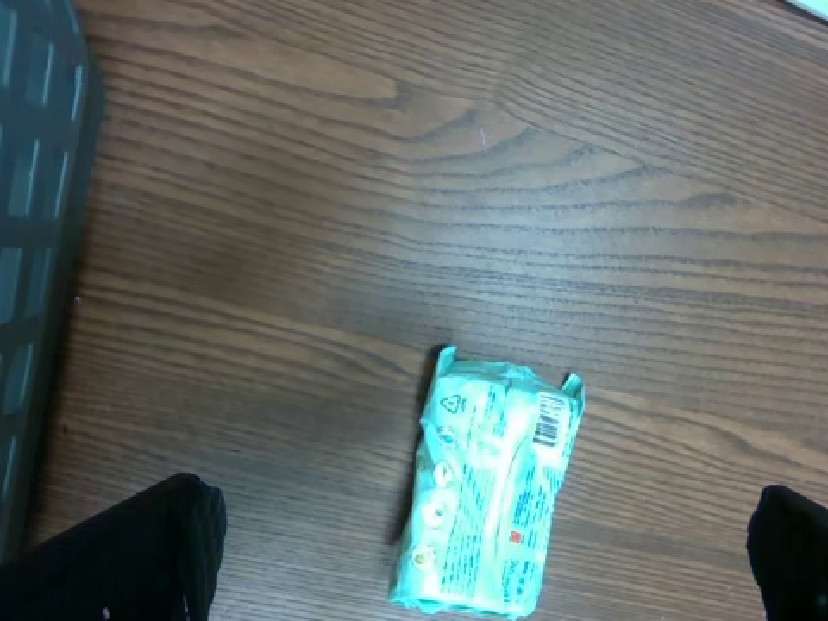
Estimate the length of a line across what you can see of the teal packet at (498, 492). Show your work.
Physical size ≈ 6.8 cm
Edge pixels: (417, 474), (555, 506)
Apparent size = sqrt((555 - 417)^2 + (506 - 474)^2) = 142 px
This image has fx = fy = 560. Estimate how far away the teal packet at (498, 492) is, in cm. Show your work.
Depth = focal length * physical size / apparent size = 560 * 6.8 / 142 = 26.8 cm
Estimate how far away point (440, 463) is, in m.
0.264
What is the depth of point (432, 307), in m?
0.281
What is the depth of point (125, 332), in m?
0.258
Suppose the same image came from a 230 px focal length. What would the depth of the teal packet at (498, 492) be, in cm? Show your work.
Depth = focal length * physical size / apparent size = 230 * 6.8 / 142 = 11.0 cm
